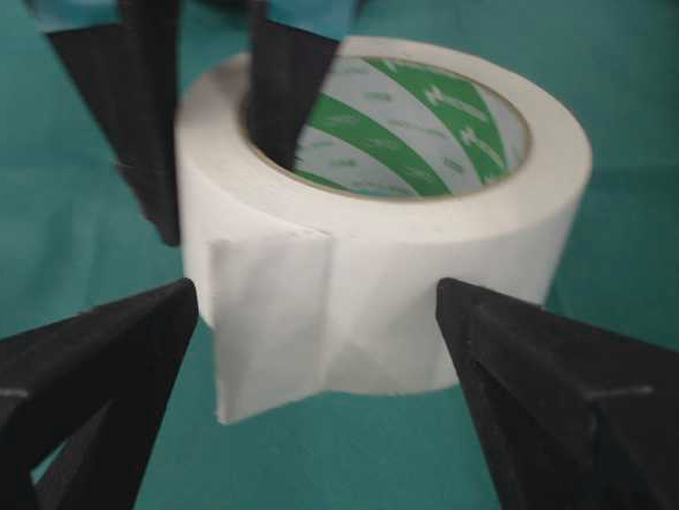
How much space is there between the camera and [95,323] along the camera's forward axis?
113 millimetres

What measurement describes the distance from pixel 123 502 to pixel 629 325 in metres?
0.316

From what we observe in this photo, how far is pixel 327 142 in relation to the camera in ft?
0.866

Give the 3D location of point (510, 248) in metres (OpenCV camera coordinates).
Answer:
(0.038, -0.002, 0.168)

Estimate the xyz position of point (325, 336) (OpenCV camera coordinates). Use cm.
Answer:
(-0.3, 1.9, 17.5)

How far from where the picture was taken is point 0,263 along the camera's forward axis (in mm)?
402

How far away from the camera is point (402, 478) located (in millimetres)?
320

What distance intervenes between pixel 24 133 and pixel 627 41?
44.6 centimetres

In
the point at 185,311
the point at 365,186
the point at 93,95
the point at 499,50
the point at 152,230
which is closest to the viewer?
the point at 185,311

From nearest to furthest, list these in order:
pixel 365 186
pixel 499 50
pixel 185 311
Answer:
pixel 185 311 → pixel 365 186 → pixel 499 50

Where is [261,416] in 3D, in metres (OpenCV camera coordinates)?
(-0.035, 0.073, 0.339)

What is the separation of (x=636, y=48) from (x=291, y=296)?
0.509 metres

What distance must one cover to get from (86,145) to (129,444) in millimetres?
379

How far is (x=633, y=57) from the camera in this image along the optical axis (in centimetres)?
57.3

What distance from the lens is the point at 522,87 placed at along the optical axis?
0.771 ft

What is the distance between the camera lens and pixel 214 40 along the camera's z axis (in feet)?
1.855

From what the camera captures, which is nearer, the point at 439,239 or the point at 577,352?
the point at 577,352

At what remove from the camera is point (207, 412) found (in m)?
0.340

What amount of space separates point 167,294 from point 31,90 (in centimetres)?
43.1

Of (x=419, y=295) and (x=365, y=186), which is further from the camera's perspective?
(x=365, y=186)

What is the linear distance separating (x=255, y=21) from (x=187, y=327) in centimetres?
7.5

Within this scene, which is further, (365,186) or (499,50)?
(499,50)

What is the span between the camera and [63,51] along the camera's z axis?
0.182 meters
